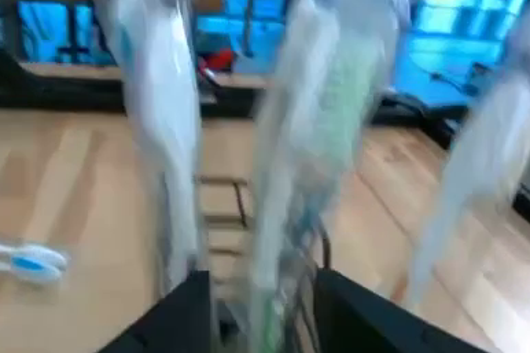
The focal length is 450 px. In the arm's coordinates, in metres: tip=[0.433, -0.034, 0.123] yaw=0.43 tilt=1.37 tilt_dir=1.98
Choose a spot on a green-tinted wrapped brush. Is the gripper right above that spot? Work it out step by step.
Green-tinted wrapped brush: pixel (293, 180)
Going straight down, the gripper lands at: (271, 294)
Gap right in the picture: about 0.004 m
Gap up in the picture: about 0.015 m
Picture right, in the arm's axes = (cos(yaw), sin(yaw)) = (cos(0.43), sin(0.43)) = (0.909, 0.417)
Picture up, in the arm's axes = (-sin(yaw), cos(yaw)) = (-0.417, 0.909)
Move = gap right * picture right + gap up * picture up = 0.004 * (0.909, 0.417) + 0.015 * (-0.417, 0.909) = (-0.003, 0.015) m
Target = tip + move = (0.433, -0.034) + (-0.003, 0.015) = (0.430, -0.019) m
Length of the move = sqrt((-0.003)^2 + 0.015^2) = 0.015 m
Lined up (within 0.02 m)? 0.015 < 0.02, so yes
